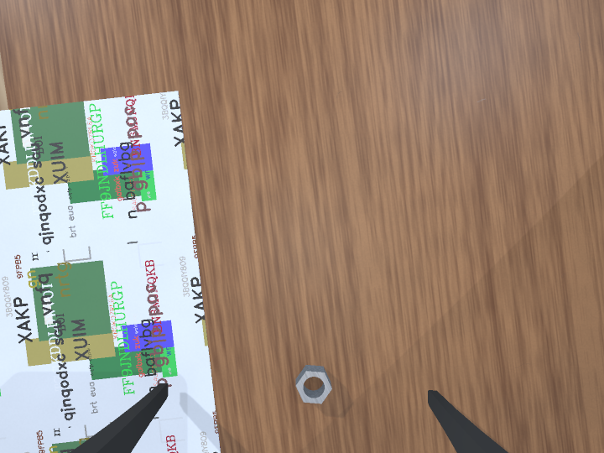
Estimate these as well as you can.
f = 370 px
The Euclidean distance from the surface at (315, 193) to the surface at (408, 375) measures 0.09m.
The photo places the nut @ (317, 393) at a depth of 0.15m.
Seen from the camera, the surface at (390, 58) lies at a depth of 0.16m.
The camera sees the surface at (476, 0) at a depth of 0.16m.
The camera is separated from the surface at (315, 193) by 0.16m.
